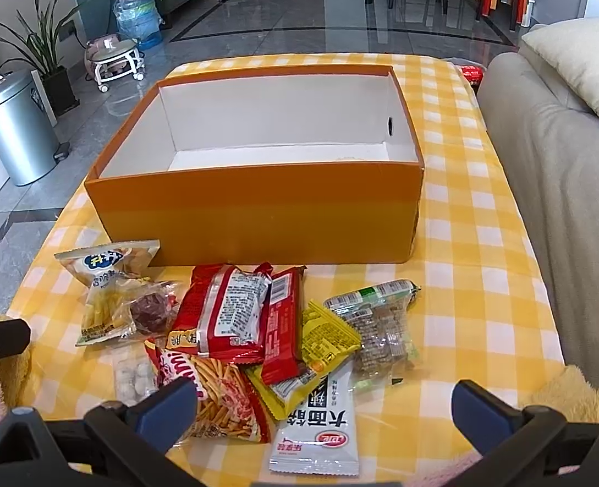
Say how much deeper the orange box at pixel (x=256, y=214) sits than the white packet at pixel (x=319, y=437). (Unit: cm) Round it. Format: JSON

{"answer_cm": 8}

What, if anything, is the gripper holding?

The gripper is not holding anything.

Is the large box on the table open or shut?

It is open.

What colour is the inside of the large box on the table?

The inside of the box is white.

Need depth of the yellow packet at pixel (x=327, y=344) from the camera. (Unit: cm) Round it. Format: JSON

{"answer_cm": 29}

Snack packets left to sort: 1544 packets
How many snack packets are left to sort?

There are 1544 packets left to sort.

